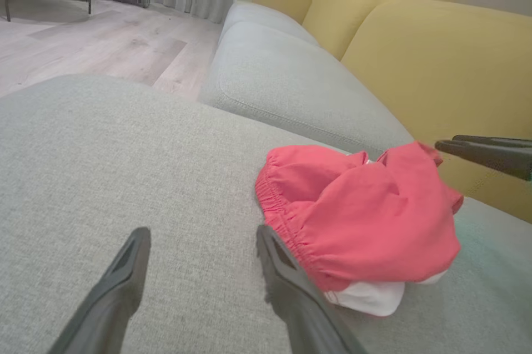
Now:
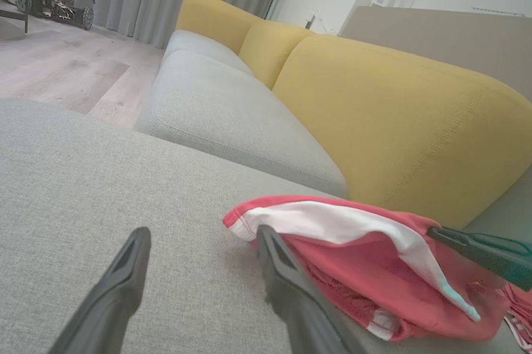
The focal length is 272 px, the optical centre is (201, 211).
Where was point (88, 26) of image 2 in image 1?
[146, 4]
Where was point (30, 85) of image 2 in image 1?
[95, 65]
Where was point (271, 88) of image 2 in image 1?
[340, 59]
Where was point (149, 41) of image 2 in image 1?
[206, 16]
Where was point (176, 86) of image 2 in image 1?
[240, 58]
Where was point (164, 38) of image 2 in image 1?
[221, 12]
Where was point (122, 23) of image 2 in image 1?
[178, 0]
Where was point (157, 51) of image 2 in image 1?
[214, 26]
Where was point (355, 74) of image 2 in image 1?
[445, 40]
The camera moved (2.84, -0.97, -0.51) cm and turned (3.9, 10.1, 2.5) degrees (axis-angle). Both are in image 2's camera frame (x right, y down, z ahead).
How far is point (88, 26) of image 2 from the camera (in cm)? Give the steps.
Same point in image 1: (146, 4)
Lens distortion: too large to triangulate
Depth by eye ~ 270.1 cm
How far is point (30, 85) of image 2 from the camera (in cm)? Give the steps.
Same point in image 1: (95, 65)
Lens distortion: small
With the camera's turn undone = (95, 65) rotated by (-3.9, -10.1, -2.5) degrees = (34, 82)
Parallax in x = 34 - 30 = 4 px, too small to triangulate
Depth by eye ~ 126.0 cm
